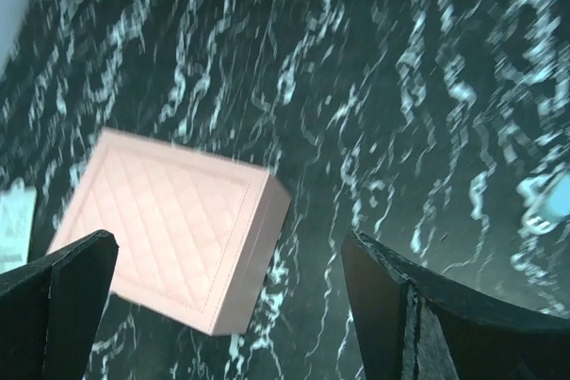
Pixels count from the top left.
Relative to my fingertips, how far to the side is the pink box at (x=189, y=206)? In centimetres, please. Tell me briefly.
Around 5.1cm left.

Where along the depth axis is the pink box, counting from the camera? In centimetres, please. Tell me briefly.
About 43.3cm.

